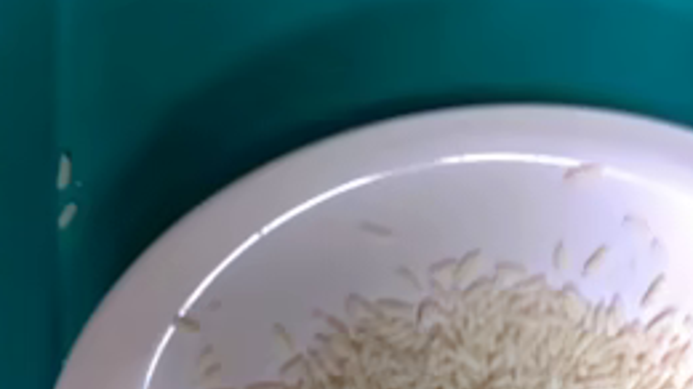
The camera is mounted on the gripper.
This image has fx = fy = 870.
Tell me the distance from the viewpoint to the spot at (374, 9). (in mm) 160 millimeters
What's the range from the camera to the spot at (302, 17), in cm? 16.1 centimeters
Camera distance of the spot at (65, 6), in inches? 6.3 inches
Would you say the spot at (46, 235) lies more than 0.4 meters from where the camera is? no
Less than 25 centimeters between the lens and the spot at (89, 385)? yes
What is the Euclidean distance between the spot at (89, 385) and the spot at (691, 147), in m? 0.118 meters
